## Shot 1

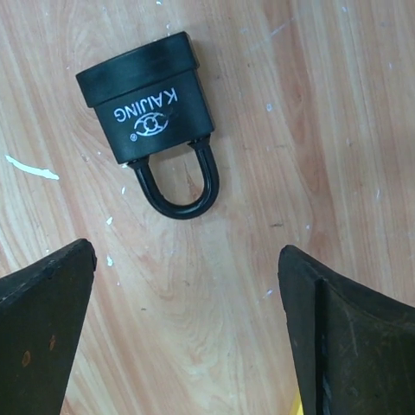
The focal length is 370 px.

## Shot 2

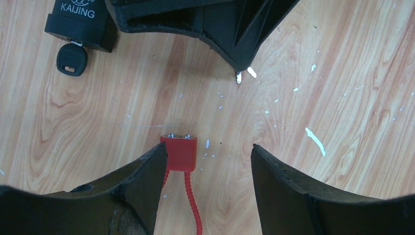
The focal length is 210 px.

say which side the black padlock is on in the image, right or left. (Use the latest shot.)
left
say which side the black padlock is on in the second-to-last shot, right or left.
left
